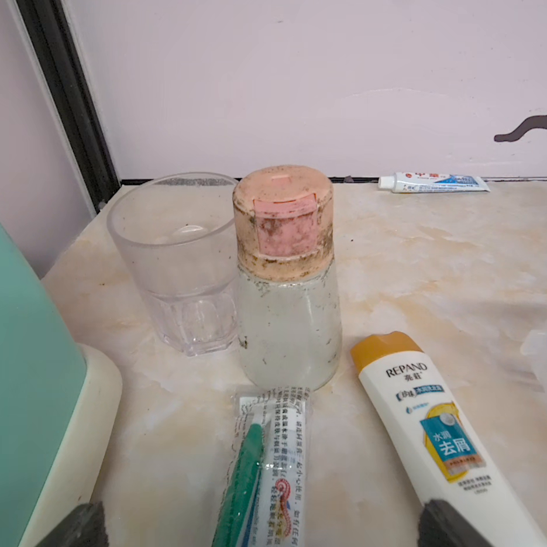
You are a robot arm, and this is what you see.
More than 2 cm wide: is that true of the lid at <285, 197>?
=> Yep
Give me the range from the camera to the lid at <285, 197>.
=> Estimated at 17.1 cm.
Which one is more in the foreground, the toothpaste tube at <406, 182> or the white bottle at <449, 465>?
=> That would be the white bottle.
